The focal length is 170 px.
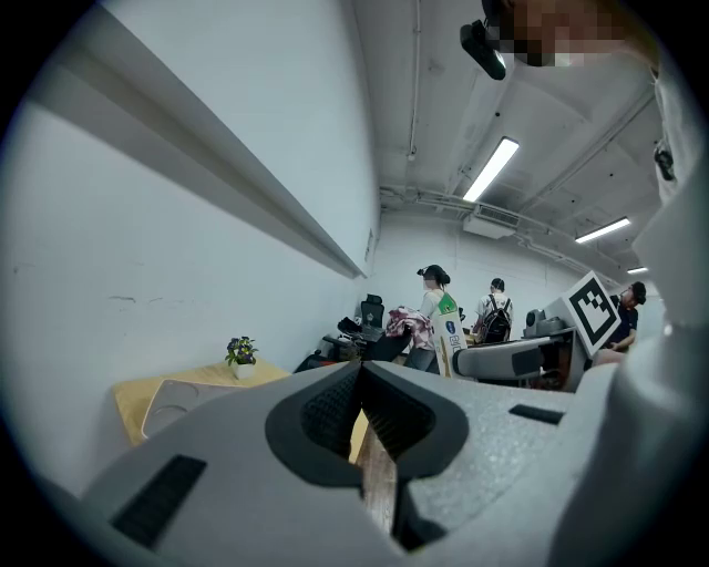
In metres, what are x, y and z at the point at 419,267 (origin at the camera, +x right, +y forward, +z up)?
(1.321, 3.369, 0.293)

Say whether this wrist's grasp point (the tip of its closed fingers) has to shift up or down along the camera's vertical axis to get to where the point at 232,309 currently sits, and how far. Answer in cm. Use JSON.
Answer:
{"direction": "down", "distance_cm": 6.7}

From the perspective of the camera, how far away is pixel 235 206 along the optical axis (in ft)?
1.76

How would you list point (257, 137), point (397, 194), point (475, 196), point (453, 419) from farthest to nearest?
point (397, 194)
point (475, 196)
point (257, 137)
point (453, 419)

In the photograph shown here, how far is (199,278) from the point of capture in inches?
17.87

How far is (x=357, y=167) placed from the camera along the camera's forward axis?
1.41 m

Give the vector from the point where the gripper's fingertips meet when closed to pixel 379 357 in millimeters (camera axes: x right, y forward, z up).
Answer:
(159, 1022, -491)

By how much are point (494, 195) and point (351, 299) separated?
323.1 centimetres

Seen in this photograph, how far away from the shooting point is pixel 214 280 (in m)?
0.51

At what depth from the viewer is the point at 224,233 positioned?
20.47 inches

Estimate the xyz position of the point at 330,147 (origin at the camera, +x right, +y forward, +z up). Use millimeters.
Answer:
(-153, 841, 802)

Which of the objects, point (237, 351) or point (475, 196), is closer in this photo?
point (237, 351)

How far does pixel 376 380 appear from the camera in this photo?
3.50 inches

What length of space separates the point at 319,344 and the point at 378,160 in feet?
8.93

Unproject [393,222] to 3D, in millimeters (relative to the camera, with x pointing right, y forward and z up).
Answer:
(836, 3550, 1322)

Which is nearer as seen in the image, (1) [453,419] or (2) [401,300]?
(1) [453,419]

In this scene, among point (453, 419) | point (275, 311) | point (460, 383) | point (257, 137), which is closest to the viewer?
point (453, 419)

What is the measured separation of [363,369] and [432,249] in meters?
3.73

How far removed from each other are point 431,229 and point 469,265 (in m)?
1.14

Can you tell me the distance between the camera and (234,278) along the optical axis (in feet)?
1.99

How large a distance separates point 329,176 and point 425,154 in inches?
80.96

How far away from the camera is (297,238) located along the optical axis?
3.356 ft

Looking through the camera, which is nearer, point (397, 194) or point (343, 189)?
point (343, 189)

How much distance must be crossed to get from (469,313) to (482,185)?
2500mm

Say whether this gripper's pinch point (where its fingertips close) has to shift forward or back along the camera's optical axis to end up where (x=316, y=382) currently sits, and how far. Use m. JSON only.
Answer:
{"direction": "back", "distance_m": 0.032}

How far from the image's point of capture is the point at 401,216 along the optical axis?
353.9 cm

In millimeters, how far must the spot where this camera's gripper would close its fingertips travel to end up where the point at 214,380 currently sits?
645
